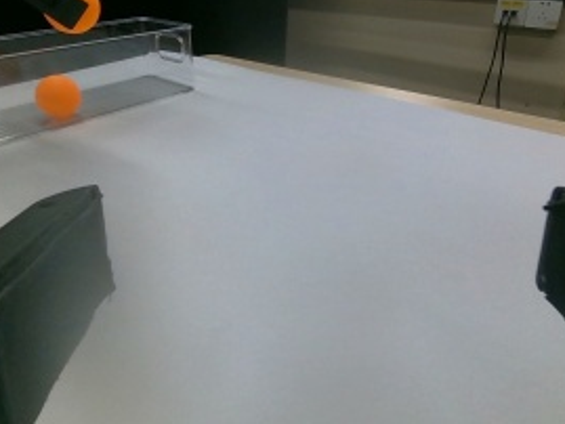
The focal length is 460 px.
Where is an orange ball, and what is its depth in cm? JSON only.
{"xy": [57, 93], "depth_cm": 40.4}
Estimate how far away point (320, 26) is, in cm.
176.0
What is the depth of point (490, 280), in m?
0.225
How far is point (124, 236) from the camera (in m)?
0.266
